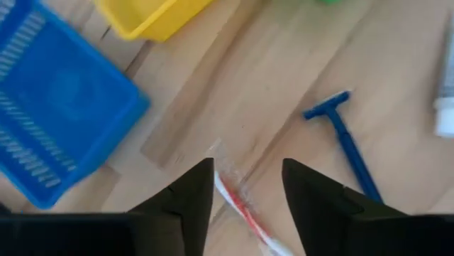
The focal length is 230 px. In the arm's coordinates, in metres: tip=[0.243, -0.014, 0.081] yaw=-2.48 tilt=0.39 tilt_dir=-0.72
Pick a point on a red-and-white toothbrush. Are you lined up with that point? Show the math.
Red-and-white toothbrush: pixel (237, 203)
Spot straight below the gripper: (248, 155)
Gap right in the image ~ -0.010 m
Gap up in the image ~ -0.043 m
Image right, in the arm's axes = (cos(yaw), sin(yaw)) = (cos(-2.48), sin(-2.48)) = (-0.789, -0.614)
Image up, in the arm's axes = (-sin(yaw), cos(yaw)) = (0.614, -0.789)
Move = gap right * image right + gap up * image up = -0.010 * (-0.789, -0.614) + (-0.043) * (0.614, -0.789) = (-0.019, 0.040) m
New position = tip + move = (0.243, -0.014) + (-0.019, 0.040) = (0.224, 0.026) m
Length of the move = sqrt((-0.019)**2 + 0.040**2) = 0.044 m
Lined up (within 0.02 m)? 0.044 >= 0.02, so no
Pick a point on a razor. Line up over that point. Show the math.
Razor: pixel (347, 142)
Spot straight below the gripper: (248, 155)
Gap right in the image ~ 0.080 m
Gap up in the image ~ 0.011 m
Image right, in the arm's axes = (cos(yaw), sin(yaw)) = (cos(-2.48), sin(-2.48)) = (-0.789, -0.614)
Image up, in the arm's axes = (-sin(yaw), cos(yaw)) = (0.614, -0.789)
Move = gap right * image right + gap up * image up = 0.080 * (-0.789, -0.614) + 0.011 * (0.614, -0.789) = (-0.056, -0.058) m
New position = tip + move = (0.243, -0.014) + (-0.056, -0.058) = (0.187, -0.072) m
Length of the move = sqrt((-0.056)**2 + (-0.058)**2) = 0.081 m
Lined up already (within 0.02 m)? 0.081 >= 0.02, so no
